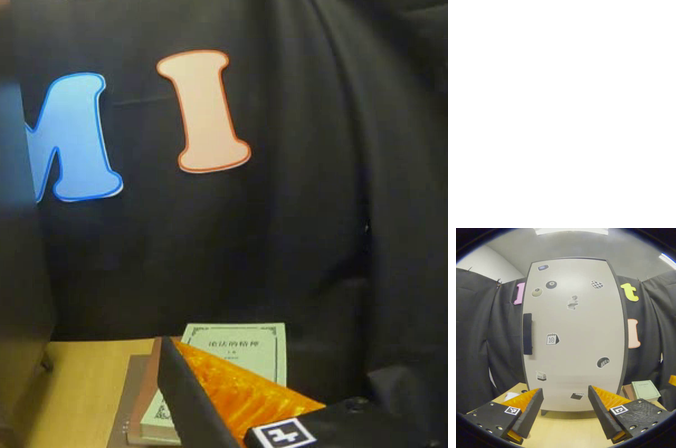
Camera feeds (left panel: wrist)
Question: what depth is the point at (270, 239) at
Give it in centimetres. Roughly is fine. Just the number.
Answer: 83

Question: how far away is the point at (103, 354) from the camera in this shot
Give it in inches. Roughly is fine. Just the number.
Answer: 25

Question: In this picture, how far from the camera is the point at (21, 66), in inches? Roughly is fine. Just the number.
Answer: 23

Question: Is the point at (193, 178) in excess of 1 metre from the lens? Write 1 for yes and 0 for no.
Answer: 0

